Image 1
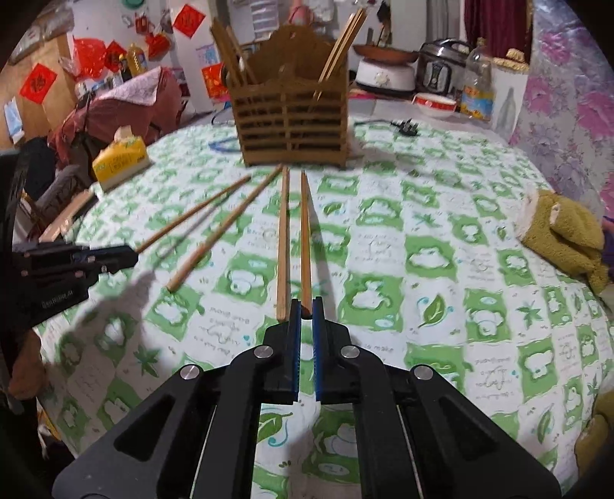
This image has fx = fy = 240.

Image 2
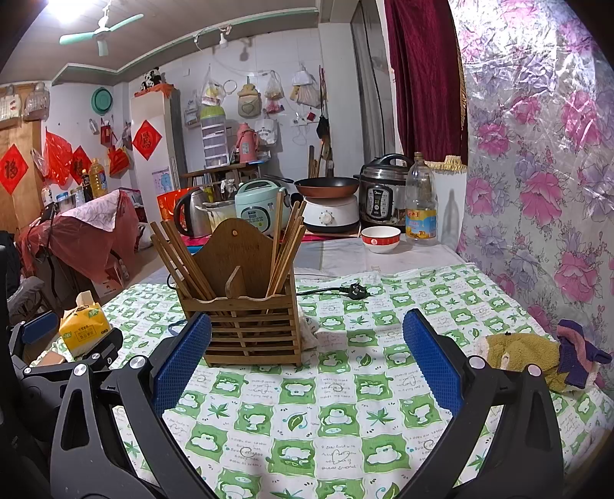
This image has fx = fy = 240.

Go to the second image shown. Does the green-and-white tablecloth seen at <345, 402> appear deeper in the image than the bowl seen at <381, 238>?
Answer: No
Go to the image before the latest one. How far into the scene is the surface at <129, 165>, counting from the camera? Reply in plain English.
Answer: 34.0 centimetres or so.
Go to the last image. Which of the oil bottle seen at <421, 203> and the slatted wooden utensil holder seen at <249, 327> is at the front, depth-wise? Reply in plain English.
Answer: The slatted wooden utensil holder, by the look of it.
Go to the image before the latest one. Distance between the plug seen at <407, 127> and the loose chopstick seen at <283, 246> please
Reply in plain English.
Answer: Looks like 35.0 centimetres.
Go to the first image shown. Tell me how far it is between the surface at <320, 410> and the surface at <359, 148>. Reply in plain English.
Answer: Roughly 32.6 centimetres in a straight line.
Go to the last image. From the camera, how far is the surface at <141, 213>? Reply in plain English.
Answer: 228.9 centimetres from the camera.
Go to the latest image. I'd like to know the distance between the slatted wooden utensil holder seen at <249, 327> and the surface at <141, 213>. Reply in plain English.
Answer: My estimate is 281.4 centimetres.
